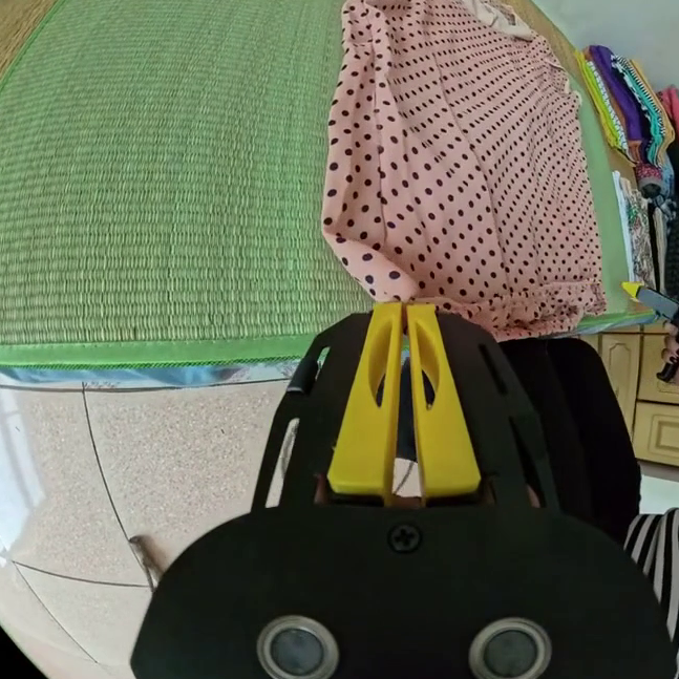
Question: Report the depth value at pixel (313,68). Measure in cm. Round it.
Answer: Estimated at 21 centimetres.

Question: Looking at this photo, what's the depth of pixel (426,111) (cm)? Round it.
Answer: Depth: 24 centimetres.

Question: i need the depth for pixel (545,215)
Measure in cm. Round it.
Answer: 31 centimetres, roughly.

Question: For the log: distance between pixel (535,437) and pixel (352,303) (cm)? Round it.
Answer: About 18 centimetres, straight-line.

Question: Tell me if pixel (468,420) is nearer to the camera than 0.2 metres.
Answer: Yes

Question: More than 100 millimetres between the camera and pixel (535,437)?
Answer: No

